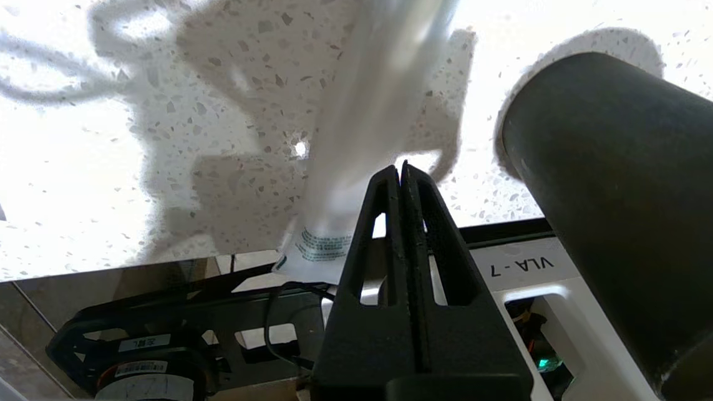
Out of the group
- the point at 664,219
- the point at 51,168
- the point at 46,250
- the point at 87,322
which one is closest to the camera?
the point at 664,219

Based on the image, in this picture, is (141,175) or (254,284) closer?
(141,175)

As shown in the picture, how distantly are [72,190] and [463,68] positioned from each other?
0.546ft

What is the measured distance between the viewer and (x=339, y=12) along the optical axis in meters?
0.141

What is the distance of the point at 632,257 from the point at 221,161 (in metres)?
0.150

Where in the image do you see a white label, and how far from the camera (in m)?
(522,264), 0.363 m

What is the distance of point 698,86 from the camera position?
187 mm

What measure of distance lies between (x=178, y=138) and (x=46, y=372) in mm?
723

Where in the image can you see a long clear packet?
(379,95)

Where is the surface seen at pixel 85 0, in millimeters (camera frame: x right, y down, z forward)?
(-83, -61, 126)

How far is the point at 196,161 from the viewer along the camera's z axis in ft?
0.557

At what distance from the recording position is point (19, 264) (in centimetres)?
18.8

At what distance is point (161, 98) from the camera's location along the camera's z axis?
15.0 cm

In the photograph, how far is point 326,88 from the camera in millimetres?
159

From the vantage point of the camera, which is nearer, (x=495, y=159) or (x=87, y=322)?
(x=495, y=159)

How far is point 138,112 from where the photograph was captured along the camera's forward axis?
0.499 ft

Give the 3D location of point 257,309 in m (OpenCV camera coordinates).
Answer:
(-0.086, 0.094, 0.354)

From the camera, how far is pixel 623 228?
114 millimetres

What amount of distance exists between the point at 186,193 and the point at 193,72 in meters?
0.056
